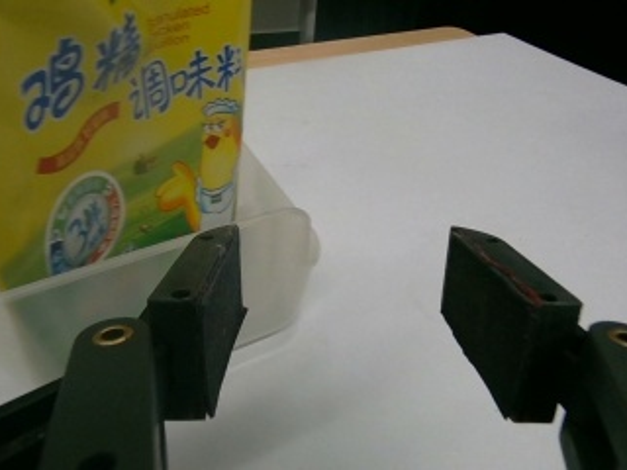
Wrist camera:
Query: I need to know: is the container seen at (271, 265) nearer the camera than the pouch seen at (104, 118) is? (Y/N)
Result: N.
